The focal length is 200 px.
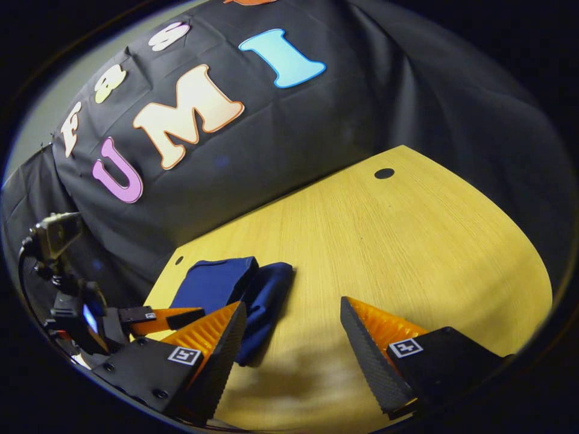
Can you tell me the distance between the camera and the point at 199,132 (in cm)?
51.3

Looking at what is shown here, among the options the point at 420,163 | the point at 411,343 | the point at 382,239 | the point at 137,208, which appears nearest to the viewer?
the point at 411,343

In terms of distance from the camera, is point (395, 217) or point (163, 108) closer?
point (395, 217)

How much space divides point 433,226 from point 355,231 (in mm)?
149

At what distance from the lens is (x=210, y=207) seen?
0.66 metres

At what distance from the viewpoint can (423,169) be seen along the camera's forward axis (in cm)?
38.9

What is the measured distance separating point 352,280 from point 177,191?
2.128ft

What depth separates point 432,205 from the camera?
0.29 meters

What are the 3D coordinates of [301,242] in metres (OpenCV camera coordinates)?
(0.026, 0.062, 0.407)

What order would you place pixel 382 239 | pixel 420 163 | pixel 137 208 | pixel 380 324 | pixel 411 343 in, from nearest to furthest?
pixel 411 343
pixel 380 324
pixel 382 239
pixel 420 163
pixel 137 208

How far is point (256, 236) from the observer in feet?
1.72

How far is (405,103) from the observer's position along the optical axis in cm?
45.4

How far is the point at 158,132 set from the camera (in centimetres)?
49.0

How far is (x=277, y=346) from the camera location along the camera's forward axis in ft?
0.73

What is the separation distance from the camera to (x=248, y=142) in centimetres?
54.6

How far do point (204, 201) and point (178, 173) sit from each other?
149mm

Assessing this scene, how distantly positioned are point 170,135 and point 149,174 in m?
0.18

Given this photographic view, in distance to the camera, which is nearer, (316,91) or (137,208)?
(316,91)

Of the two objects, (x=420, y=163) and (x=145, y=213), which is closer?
(x=420, y=163)

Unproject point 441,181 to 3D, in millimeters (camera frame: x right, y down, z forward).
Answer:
(335, -91, 322)

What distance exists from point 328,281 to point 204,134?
578 millimetres

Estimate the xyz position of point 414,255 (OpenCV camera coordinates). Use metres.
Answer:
(0.185, 0.064, 0.237)

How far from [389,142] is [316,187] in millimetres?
318
